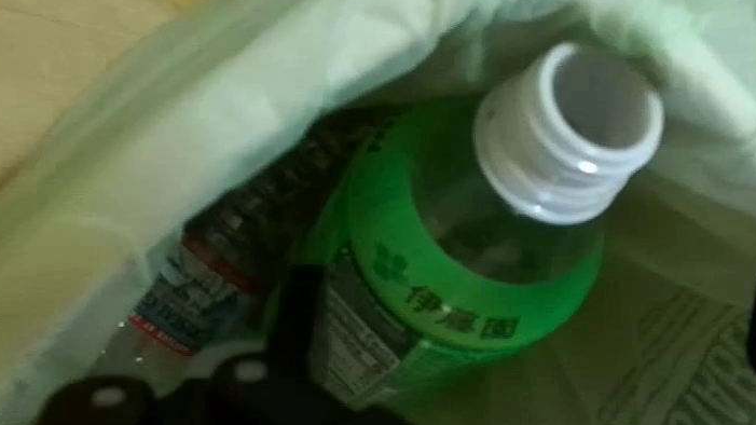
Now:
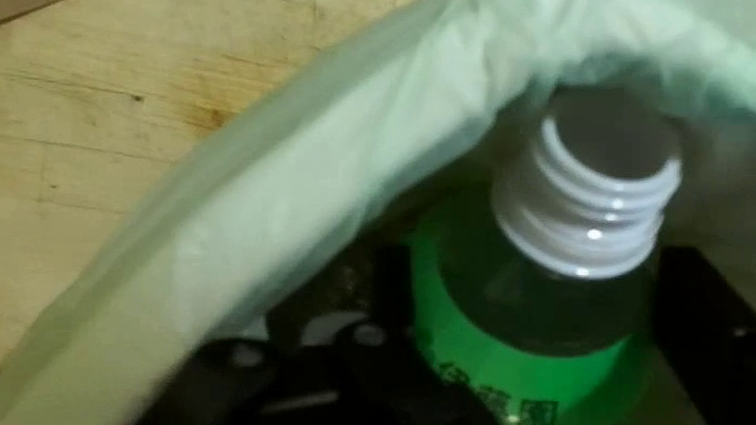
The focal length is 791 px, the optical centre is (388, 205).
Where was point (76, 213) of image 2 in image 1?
[10, 16]
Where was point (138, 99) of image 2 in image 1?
out of view
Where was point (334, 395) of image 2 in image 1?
on the gripper
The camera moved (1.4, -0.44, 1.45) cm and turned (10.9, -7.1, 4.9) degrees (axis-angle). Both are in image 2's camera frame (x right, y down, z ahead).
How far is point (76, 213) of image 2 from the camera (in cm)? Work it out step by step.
In image 1: (10, 16)
Lens distortion: small
Corrected for the turn = (10, 16) rotated by (-10.9, 7.1, -4.9) degrees = (124, 202)
Disparity in x = 124 - 76 = 48 px
Pixels from centre = 124 - 388 = -264 px
Depth = (focal length × move right - pixels from centre × move ahead) / disparity = (791 × 1.4 - (-264) × 1.45) / 48 = (1107.4 - (-382.8)) / 48 = 1490.2 / 48 = 31.0 cm
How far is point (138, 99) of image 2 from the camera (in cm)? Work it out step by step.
In image 1: out of view, so can't triangulate
Depth by eye ≈ 30.9 cm
